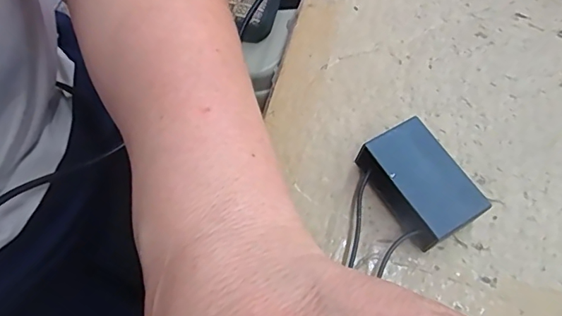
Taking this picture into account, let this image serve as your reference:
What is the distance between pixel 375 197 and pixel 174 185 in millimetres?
96

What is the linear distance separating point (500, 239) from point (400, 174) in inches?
2.06

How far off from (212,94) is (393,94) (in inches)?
3.79

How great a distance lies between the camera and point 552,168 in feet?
0.682

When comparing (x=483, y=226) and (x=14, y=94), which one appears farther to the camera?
(x=14, y=94)

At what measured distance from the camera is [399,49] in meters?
0.235

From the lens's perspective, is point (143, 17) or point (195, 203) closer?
point (195, 203)

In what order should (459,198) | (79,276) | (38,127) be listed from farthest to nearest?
(79,276) > (38,127) > (459,198)

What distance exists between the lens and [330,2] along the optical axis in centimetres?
24.8

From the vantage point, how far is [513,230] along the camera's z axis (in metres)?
0.197

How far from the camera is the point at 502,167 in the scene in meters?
0.208

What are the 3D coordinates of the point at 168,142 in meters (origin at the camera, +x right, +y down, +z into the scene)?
(-0.036, -0.005, 0.153)

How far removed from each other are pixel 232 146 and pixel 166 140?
22 millimetres

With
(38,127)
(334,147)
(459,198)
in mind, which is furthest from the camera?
(38,127)

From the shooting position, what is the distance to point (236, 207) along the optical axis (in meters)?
0.140

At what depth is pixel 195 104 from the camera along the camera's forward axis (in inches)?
6.41

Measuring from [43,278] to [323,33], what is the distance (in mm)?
282

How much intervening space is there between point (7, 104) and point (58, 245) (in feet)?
0.503

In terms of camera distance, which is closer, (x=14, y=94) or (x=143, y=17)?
(x=143, y=17)

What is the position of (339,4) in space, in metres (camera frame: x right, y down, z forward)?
(0.031, -0.081, 0.248)

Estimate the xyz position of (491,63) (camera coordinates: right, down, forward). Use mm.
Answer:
(103, -46, 231)

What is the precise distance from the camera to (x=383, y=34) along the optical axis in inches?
9.38

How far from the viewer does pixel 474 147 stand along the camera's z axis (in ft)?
0.699
